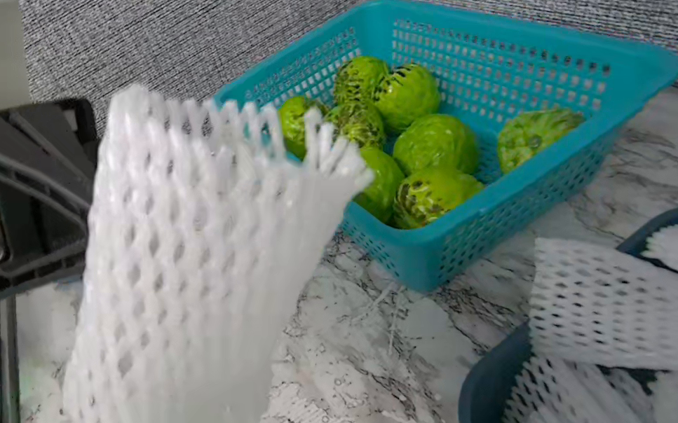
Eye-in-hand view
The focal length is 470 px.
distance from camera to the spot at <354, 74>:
61 cm
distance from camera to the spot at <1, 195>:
14 cm
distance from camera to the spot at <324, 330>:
44 cm
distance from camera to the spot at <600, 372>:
32 cm
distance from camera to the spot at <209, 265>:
10 cm
